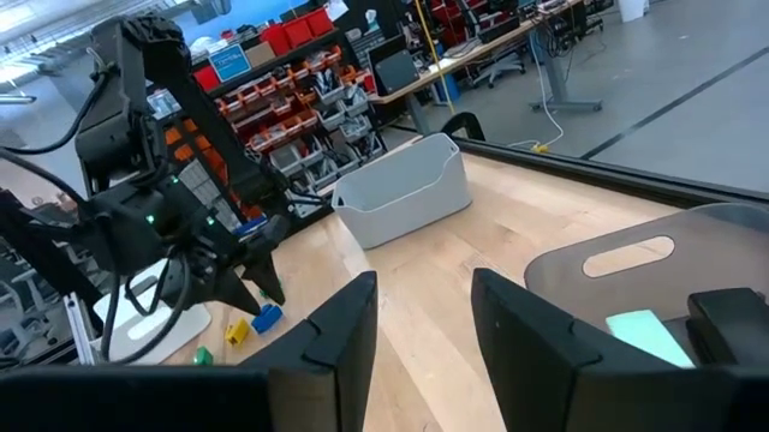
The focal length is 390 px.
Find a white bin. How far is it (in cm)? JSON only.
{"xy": [415, 198], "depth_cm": 53.2}
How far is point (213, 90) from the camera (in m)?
2.113
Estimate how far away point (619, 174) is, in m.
0.431
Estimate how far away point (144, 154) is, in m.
0.389
